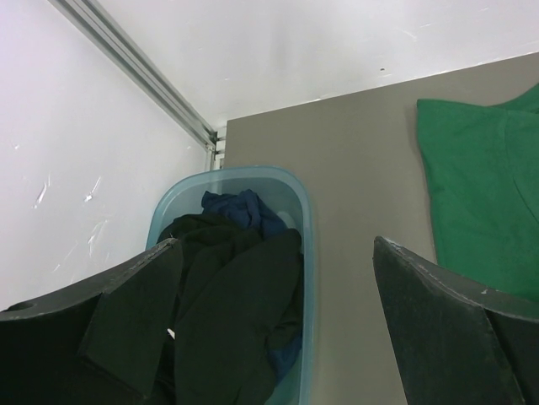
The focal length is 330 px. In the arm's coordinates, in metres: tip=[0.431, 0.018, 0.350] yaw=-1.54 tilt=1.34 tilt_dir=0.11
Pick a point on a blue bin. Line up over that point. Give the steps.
Blue bin: pixel (275, 185)
Going straight down, the gripper lands at: (361, 323)
Error right in the picture ~ -0.092 m
Error up in the picture ~ 0.184 m
Picture right, in the arm's axes = (cos(yaw), sin(yaw)) = (cos(-1.54), sin(-1.54)) = (0.031, -1.000)
Picture up, in the arm's axes = (-sin(yaw), cos(yaw)) = (1.000, 0.031)
Move = error right * picture right + error up * picture up = -0.092 * (0.031, -1.000) + 0.184 * (1.000, 0.031) = (0.181, 0.098) m
New position = tip + move = (0.431, 0.018) + (0.181, 0.098) = (0.612, 0.116) m
Distance to move = sqrt(0.181**2 + 0.098**2) = 0.206 m
Lined up already (within 0.02 m)? 0.206 >= 0.02, so no
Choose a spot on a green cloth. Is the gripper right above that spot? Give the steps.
Green cloth: pixel (480, 151)
Going straight down, the gripper lands at: (361, 323)
Error right in the picture ~ 0.182 m
Error up in the picture ~ 0.207 m
Picture right, in the arm's axes = (cos(yaw), sin(yaw)) = (cos(-1.54), sin(-1.54)) = (0.031, -1.000)
Picture up, in the arm's axes = (-sin(yaw), cos(yaw)) = (1.000, 0.031)
Move = error right * picture right + error up * picture up = 0.182 * (0.031, -1.000) + 0.207 * (1.000, 0.031) = (0.213, -0.176) m
New position = tip + move = (0.431, 0.018) + (0.213, -0.176) = (0.644, -0.158) m
Distance to move = sqrt(0.213**2 + (-0.176)**2) = 0.276 m
Lined up (within 0.02 m)? 0.276 >= 0.02, so no
